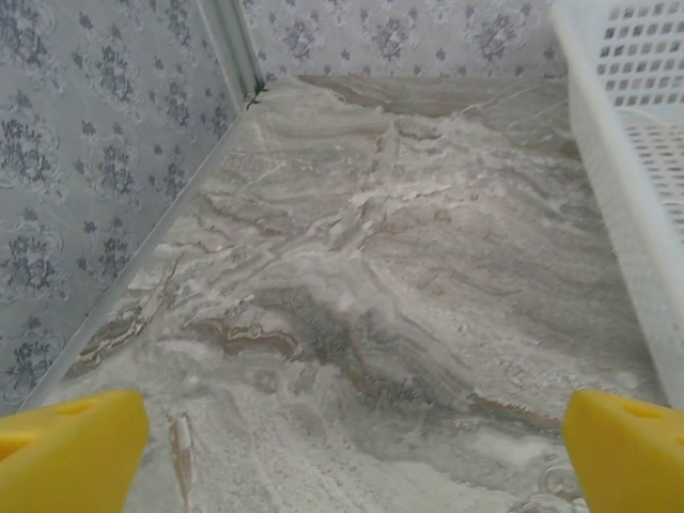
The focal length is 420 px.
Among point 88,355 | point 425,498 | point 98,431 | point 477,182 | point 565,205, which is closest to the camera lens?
point 98,431

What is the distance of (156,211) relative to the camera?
456mm

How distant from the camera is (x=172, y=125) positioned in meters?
0.462

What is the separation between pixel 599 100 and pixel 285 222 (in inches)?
9.40

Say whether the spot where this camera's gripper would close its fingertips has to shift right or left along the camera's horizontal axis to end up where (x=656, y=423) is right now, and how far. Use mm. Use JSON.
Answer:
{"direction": "right", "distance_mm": 53}

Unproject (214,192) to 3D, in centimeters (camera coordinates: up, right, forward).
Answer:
(6.1, -12.7, 40.0)

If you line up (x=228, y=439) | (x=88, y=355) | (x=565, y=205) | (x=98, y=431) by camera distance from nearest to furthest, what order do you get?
(x=98, y=431) < (x=228, y=439) < (x=88, y=355) < (x=565, y=205)

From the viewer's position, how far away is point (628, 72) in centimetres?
35.3

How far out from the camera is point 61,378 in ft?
0.953

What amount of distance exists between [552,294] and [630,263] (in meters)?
0.051

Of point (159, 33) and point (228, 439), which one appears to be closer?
point (228, 439)

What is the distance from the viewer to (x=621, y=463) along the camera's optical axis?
75 mm

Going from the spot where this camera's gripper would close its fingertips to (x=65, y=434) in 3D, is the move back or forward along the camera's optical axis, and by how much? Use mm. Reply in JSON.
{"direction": "back", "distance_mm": 22}

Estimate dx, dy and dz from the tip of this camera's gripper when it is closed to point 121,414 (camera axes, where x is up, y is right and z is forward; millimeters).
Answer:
(3, -48, -7)

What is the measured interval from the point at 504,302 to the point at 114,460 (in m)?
0.249

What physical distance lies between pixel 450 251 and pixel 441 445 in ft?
0.457

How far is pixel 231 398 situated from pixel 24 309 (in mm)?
200

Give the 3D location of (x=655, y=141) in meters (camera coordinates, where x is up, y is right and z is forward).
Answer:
(0.097, 0.260, 0.349)

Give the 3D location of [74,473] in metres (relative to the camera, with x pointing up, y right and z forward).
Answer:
(-0.038, -0.048, 0.072)

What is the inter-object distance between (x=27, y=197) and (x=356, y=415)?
29.7 centimetres

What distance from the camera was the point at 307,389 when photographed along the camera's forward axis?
261 millimetres

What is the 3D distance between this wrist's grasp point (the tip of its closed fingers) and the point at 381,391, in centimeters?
16.8

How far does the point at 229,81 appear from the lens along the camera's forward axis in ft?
1.796

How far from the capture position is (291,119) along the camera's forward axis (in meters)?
0.464

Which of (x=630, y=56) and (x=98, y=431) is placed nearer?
(x=98, y=431)

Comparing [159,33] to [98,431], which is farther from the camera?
[159,33]

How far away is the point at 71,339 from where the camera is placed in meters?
0.370
